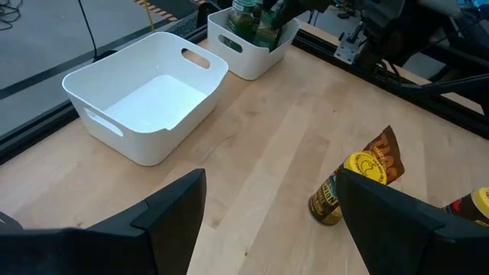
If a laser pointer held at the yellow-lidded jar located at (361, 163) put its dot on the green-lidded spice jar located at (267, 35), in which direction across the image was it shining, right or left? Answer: Left.
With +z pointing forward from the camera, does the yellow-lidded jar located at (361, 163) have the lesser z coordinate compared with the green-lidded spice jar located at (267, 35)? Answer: Yes.
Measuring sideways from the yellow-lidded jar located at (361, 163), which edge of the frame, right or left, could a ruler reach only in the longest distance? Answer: Left.
